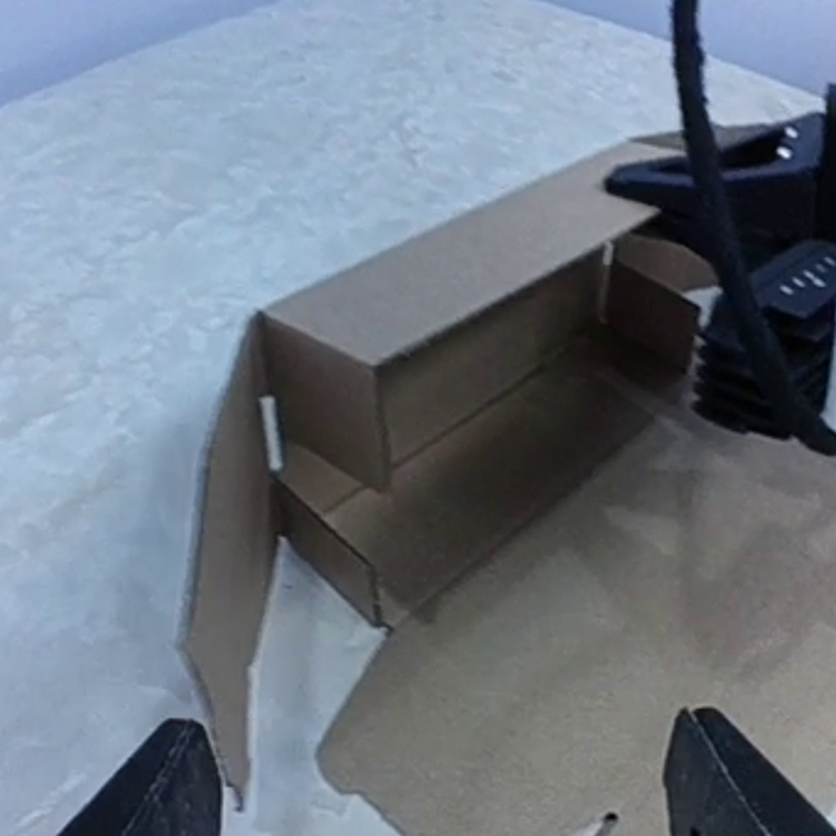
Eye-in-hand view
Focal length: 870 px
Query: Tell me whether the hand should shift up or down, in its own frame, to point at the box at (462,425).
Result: Down
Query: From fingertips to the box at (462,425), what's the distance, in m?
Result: About 0.238 m
